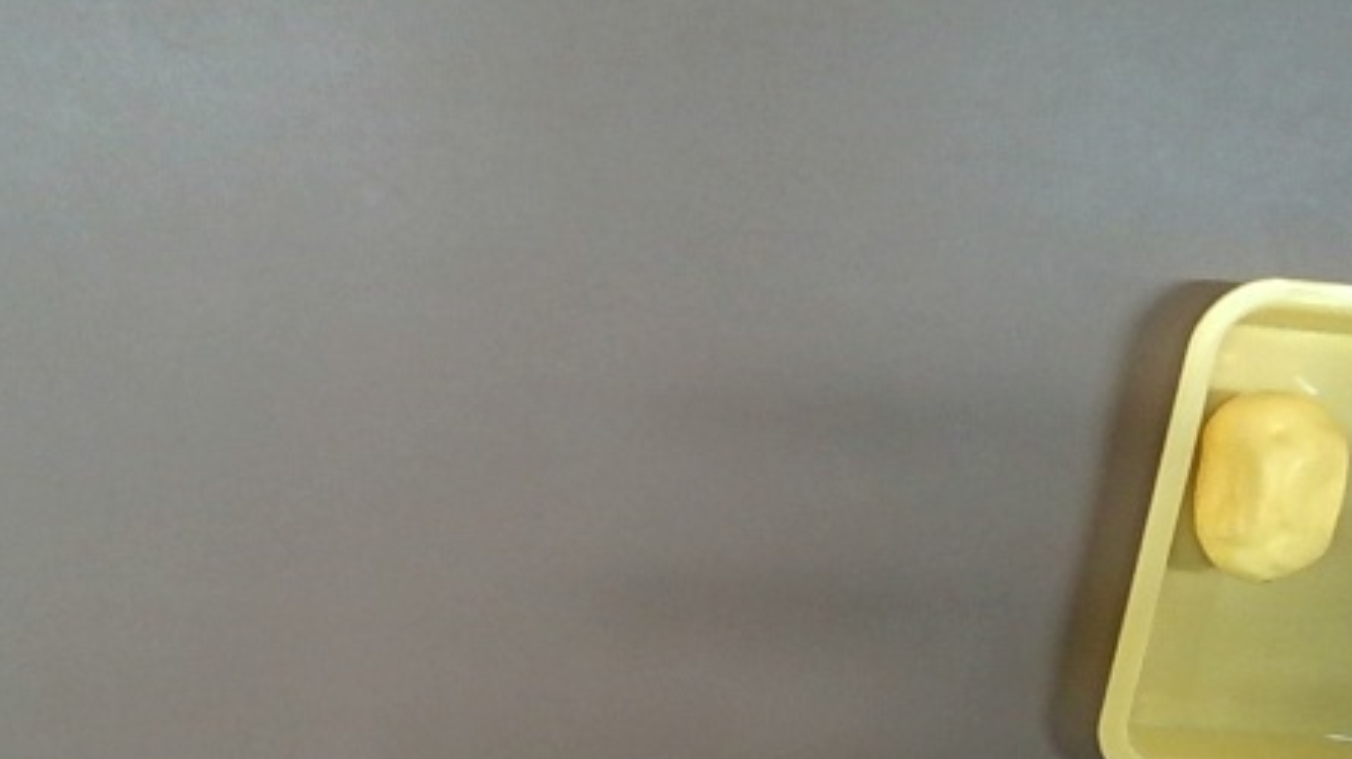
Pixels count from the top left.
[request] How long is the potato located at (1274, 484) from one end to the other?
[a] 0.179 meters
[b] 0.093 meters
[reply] [b]
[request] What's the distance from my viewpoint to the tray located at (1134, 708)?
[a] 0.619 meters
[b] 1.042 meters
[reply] [a]
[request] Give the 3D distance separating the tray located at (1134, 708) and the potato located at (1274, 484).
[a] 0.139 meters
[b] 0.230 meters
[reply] [a]
